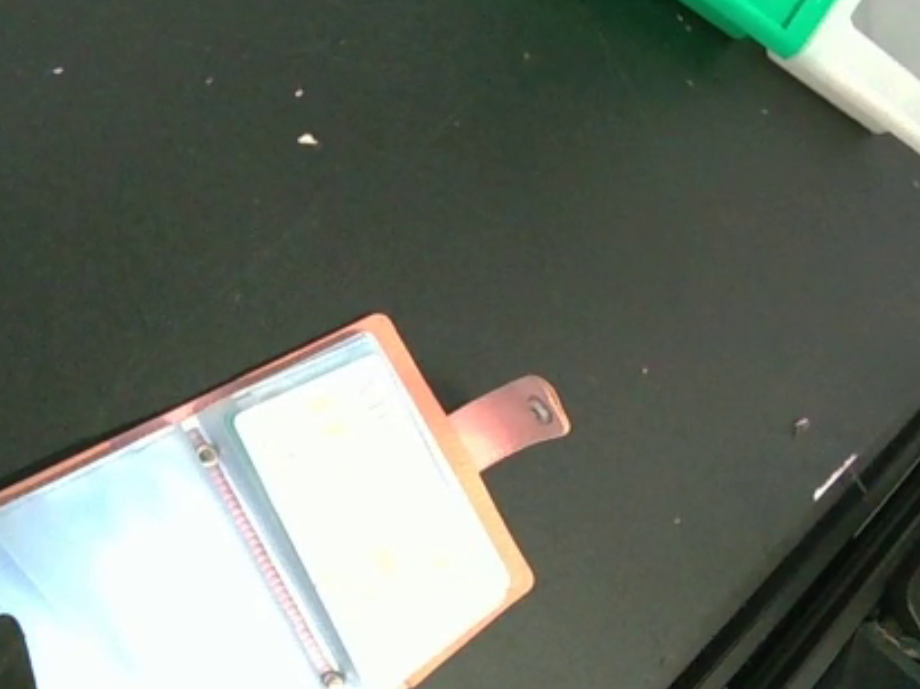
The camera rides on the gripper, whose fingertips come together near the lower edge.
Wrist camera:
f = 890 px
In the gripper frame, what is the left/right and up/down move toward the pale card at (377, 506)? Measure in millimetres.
The alignment correction needed for the pale card at (377, 506) in the gripper frame is 20 mm to the left and 77 mm down.
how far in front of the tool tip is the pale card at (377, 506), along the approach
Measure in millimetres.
148 mm from the fingertips.
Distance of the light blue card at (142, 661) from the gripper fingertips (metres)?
approx 0.147 m
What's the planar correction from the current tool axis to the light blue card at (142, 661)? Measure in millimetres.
It's 75 mm to the left and 86 mm down.
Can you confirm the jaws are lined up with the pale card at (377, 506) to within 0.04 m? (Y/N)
N.
